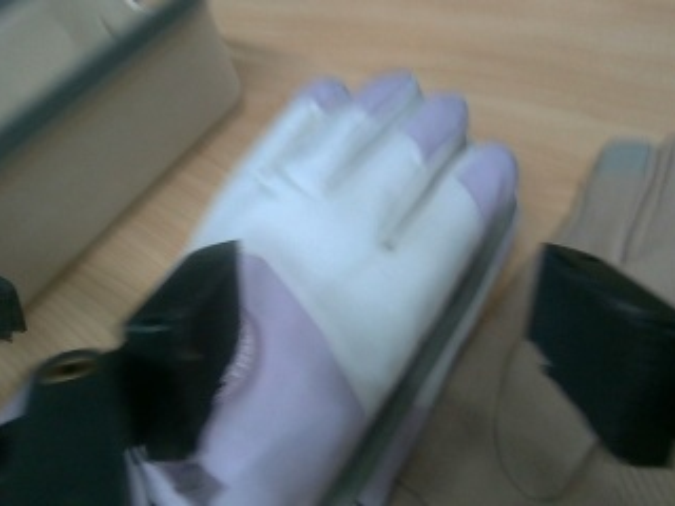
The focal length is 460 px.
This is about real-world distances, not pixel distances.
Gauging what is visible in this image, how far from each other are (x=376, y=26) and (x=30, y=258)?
280mm

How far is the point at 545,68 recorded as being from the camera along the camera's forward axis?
270 mm

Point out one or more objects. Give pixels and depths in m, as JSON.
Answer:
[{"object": "palm", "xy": [338, 254], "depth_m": 0.145}]

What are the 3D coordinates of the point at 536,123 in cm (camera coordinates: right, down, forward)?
(10.8, -7.0, 24.6)

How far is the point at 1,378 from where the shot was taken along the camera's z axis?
0.244 meters

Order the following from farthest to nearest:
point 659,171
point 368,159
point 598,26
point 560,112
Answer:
point 598,26, point 560,112, point 659,171, point 368,159

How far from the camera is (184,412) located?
0.069 m

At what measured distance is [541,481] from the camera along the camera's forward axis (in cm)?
15.4

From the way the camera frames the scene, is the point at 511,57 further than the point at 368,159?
Yes

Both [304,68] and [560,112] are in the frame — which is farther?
[304,68]

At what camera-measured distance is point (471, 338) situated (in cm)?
18.8

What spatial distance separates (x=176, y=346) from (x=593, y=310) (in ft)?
0.221

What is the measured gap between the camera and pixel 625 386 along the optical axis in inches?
2.73

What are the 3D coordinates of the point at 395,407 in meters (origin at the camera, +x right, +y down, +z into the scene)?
(0.020, 0.054, 0.159)

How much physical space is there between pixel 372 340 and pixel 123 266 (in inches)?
7.54

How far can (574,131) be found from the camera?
23.6cm

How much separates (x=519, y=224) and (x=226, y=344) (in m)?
0.168

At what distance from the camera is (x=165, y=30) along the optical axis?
0.836ft
